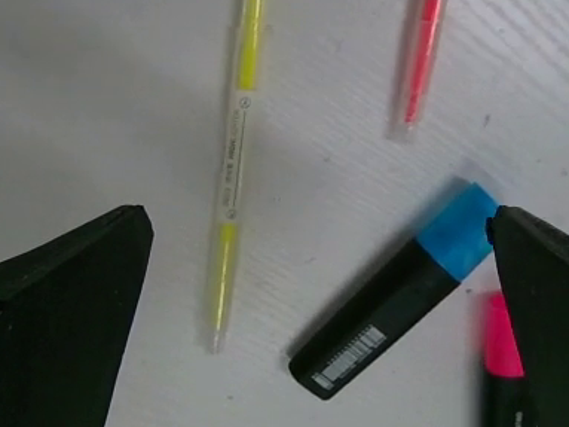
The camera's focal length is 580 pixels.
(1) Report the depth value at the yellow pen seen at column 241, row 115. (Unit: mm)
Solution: It's about 204 mm away.
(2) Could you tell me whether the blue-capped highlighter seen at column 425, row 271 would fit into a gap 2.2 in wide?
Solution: Yes
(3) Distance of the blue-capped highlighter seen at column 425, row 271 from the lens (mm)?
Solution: That's 221 mm.
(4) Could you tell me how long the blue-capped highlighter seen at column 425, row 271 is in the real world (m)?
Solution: close to 0.10 m
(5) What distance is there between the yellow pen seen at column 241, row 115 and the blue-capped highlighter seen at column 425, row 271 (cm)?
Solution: About 9 cm.
